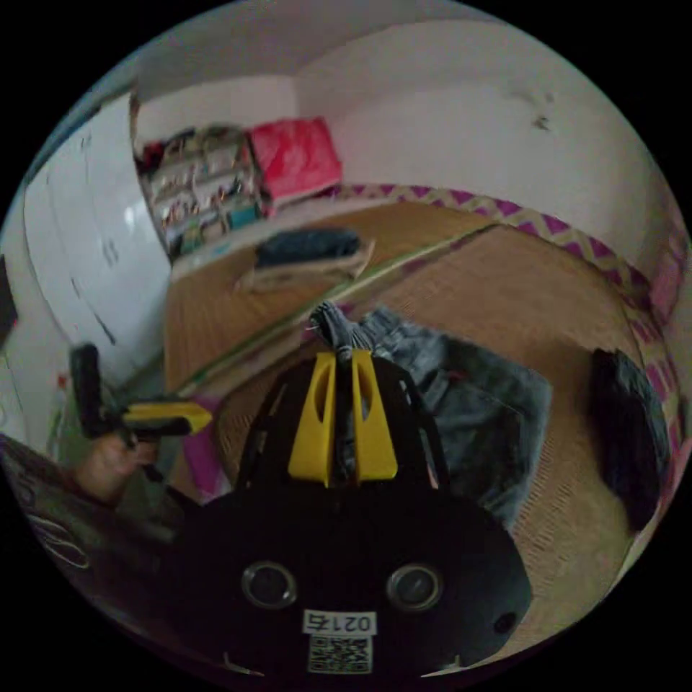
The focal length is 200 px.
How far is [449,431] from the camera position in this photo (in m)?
0.381

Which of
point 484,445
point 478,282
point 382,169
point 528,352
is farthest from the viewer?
point 382,169

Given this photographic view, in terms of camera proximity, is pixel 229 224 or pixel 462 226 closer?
pixel 462 226

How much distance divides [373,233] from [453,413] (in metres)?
1.213

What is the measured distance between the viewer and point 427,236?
111.4cm

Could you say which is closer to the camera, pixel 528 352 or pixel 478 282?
pixel 528 352

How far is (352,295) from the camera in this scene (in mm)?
771

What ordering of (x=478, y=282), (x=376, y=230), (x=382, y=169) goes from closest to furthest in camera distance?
(x=478, y=282) → (x=376, y=230) → (x=382, y=169)

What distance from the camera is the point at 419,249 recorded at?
0.982 m

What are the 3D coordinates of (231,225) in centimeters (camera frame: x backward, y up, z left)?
(-268.6, 209.3, 195.5)

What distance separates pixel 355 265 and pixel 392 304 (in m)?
0.288

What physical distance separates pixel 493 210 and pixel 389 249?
64.77 inches

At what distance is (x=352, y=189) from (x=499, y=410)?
11.864 feet

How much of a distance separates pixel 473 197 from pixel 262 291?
7.655 feet

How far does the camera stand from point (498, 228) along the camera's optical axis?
4.325ft

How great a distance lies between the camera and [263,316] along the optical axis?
0.733m

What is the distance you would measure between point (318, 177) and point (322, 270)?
9.756ft

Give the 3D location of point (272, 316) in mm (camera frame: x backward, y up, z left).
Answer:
(-722, 134, 282)

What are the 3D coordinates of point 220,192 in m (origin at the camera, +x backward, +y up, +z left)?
(-2.315, 2.577, 2.069)

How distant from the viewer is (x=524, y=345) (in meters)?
0.522

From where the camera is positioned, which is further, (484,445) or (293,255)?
(293,255)

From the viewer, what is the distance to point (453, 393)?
427 millimetres

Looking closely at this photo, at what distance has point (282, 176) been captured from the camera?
230.3 cm
